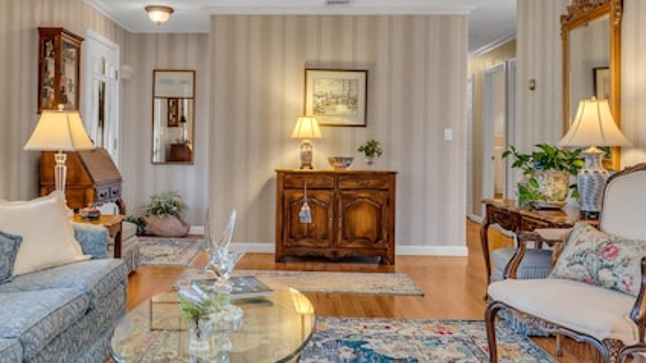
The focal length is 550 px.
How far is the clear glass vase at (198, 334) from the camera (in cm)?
195.1
